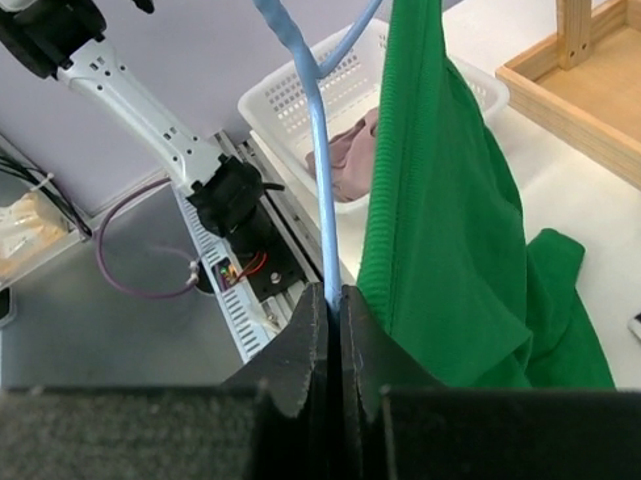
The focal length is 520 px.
**Question:** I'd like the distance from the camera to point (36,0). (Unit: centimeters) Roughly is fine.
**Answer:** around 51 cm

**Question:** Between point (616,72) and point (41,353), how far is it? (Unit: centimeters) Roughly is fine.
**Answer:** around 91 cm

**Question:** Given 90 cm, is point (187,371) nearer the camera than that?
**Answer:** yes

**Question:** camera distance: point (616,72) less than point (118,101)?
**Answer:** no

**Question:** what depth is point (564,310) at
(Unit: centimeters) Roughly is fine.
**Answer:** around 49 cm

**Question:** distance camera point (41,353)
(Unit: centimeters) Roughly is fine.
**Answer:** around 77 cm

**Question:** For this image, is point (160,206) less than 40 cm away from the camera?
**Answer:** no

